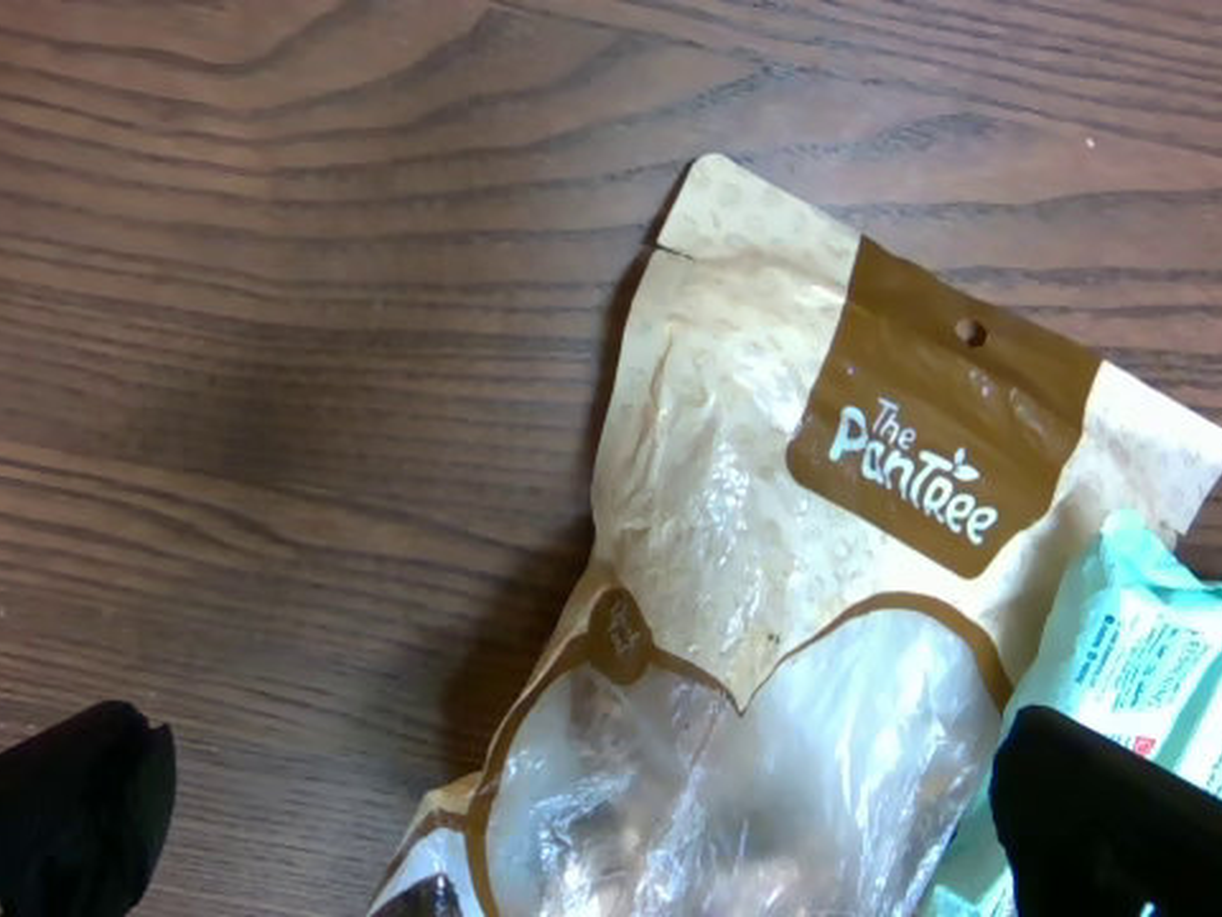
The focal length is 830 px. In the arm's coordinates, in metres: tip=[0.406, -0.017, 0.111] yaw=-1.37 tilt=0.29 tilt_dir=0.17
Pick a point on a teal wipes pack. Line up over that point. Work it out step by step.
Teal wipes pack: pixel (1207, 671)
Going straight down, the gripper lands at: (545, 517)
Gap right in the picture: about 0.147 m
Gap up in the picture: about -0.025 m
Picture right, in the arm's axes = (cos(yaw), sin(yaw)) = (cos(-1.37), sin(-1.37)) = (0.199, -0.980)
Picture up, in the arm's axes = (-sin(yaw), cos(yaw)) = (0.980, 0.199)
Move = gap right * picture right + gap up * picture up = 0.147 * (0.199, -0.980) + (-0.025) * (0.980, 0.199) = (0.005, -0.149) m
Target = tip + move = (0.406, -0.017) + (0.005, -0.149) = (0.411, -0.166) m
Distance to move = sqrt(0.005^2 + (-0.149)^2) = 0.149 m
Lined up before moving (within 0.02 m)? 0.149 >= 0.02, so no
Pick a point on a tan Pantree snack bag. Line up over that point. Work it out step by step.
Tan Pantree snack bag: pixel (874, 449)
Going straight down, the gripper lands at: (545, 517)
Gap right in the picture: about 0.072 m
Gap up in the picture: about 0.022 m
Picture right, in the arm's axes = (cos(yaw), sin(yaw)) = (cos(-1.37), sin(-1.37)) = (0.199, -0.980)
Picture up, in the arm's axes = (-sin(yaw), cos(yaw)) = (0.980, 0.199)
Move = gap right * picture right + gap up * picture up = 0.072 * (0.199, -0.980) + 0.022 * (0.980, 0.199) = (0.036, -0.066) m
Target = tip + move = (0.406, -0.017) + (0.036, -0.066) = (0.442, -0.083) m
Distance to move = sqrt(0.036^2 + (-0.066)^2) = 0.075 m
Lined up before moving (within 0.02 m)? 0.075 >= 0.02, so no
